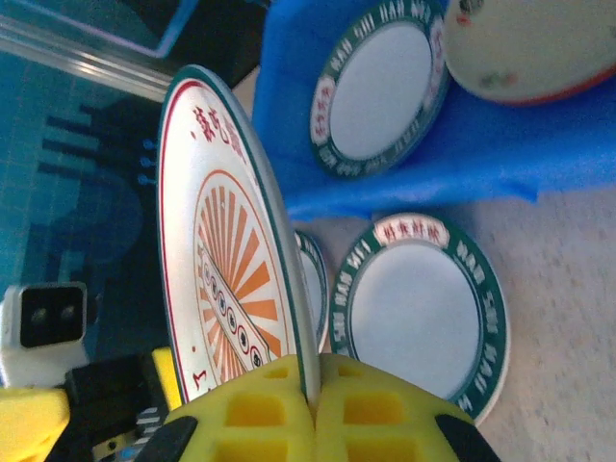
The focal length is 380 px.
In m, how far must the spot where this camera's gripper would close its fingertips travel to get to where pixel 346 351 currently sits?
0.277

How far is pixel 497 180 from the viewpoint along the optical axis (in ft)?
0.578

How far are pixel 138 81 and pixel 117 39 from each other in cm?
9.4

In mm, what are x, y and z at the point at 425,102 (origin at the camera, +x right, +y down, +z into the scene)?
(95, -108, 306)

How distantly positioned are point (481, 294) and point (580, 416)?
85 mm

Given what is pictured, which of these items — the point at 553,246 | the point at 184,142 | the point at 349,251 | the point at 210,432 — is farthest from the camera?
the point at 349,251

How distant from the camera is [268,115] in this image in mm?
408

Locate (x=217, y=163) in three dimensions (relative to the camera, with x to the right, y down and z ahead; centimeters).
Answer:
(-3.5, -2.7, 14.1)

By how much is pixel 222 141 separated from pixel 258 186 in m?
0.057

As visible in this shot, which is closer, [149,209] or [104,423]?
[104,423]

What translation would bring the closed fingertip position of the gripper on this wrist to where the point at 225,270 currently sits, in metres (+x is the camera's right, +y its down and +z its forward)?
(-0.036, -0.020, 0.064)

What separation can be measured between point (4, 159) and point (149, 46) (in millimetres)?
309

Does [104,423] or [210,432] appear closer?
[210,432]

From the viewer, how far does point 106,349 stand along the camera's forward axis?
69.3 centimetres

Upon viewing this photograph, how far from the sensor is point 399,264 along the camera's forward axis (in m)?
0.328

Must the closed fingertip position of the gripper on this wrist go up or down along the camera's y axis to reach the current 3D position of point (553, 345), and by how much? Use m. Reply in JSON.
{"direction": "down", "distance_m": 0.033}

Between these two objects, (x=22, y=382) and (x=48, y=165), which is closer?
(x=22, y=382)

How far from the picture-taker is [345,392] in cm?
7.1

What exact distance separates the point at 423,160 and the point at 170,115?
0.752 feet

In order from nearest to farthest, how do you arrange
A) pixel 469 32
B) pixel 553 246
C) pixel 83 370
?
pixel 553 246 → pixel 83 370 → pixel 469 32

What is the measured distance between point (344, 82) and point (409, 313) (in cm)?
25.1

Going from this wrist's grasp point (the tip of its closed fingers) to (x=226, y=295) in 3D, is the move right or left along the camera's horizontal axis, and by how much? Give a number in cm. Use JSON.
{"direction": "left", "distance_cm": 3.7}

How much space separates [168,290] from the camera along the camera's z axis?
21.2 cm

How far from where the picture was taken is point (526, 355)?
0.239m

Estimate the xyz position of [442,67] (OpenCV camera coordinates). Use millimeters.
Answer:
(105, -132, 296)

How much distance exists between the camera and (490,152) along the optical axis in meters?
0.174

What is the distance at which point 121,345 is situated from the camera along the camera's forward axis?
708 millimetres
